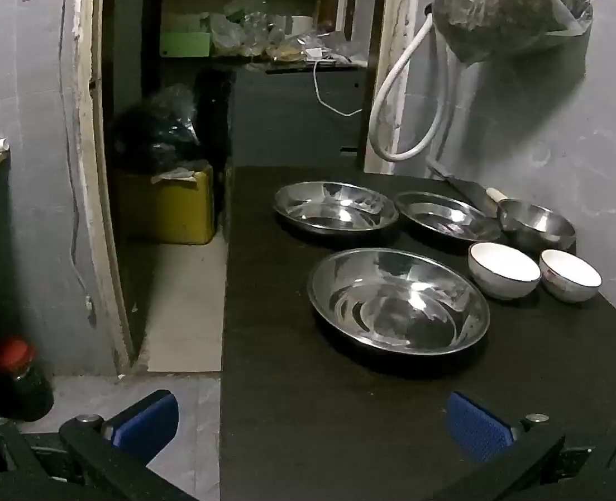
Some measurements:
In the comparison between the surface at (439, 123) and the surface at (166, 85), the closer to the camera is the surface at (439, 123).
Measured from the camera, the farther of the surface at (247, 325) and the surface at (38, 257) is the surface at (38, 257).
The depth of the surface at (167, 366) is 1.29 metres.
